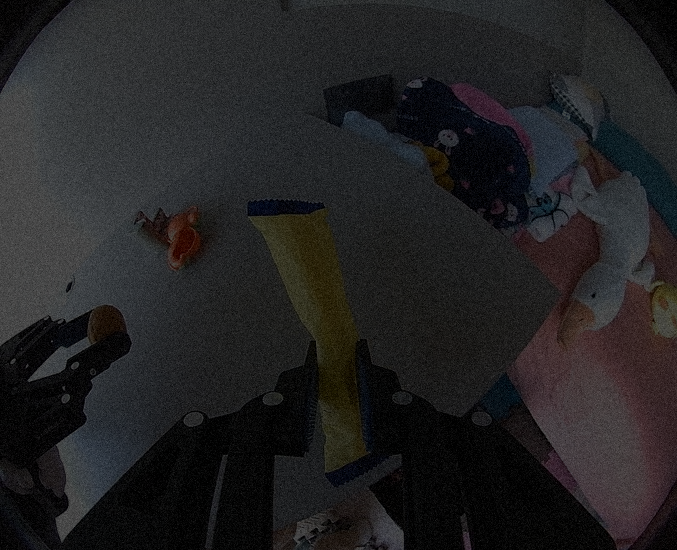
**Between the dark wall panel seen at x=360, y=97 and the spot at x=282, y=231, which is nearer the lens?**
The spot at x=282, y=231.

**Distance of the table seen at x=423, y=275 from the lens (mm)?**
About 212 mm.

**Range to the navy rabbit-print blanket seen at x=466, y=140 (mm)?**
About 352 mm.

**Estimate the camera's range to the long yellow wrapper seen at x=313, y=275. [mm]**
About 105 mm.

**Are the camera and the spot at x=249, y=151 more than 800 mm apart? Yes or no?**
No.

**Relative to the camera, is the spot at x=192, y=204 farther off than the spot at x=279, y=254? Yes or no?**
Yes.

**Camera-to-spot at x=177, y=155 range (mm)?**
About 336 mm.

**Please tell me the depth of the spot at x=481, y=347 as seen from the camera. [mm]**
About 174 mm.

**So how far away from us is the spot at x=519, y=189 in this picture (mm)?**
About 348 mm.

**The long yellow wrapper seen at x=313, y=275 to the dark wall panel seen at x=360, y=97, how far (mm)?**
About 508 mm.

